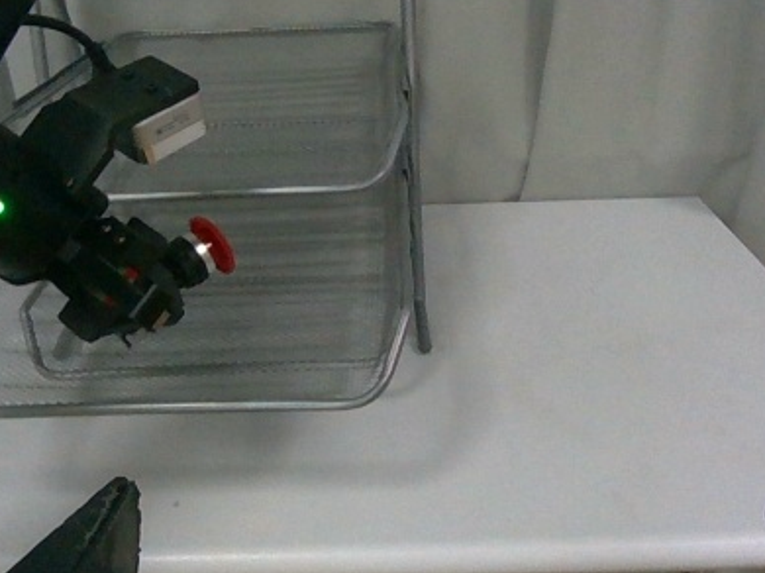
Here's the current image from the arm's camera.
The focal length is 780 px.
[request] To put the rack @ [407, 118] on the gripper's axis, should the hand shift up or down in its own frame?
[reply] down
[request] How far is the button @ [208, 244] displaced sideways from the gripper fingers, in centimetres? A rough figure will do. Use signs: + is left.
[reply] +9
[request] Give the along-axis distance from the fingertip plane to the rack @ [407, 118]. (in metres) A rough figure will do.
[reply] 0.41
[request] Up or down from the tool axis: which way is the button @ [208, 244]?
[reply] down
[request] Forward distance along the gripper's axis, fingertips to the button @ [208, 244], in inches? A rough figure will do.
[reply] 12
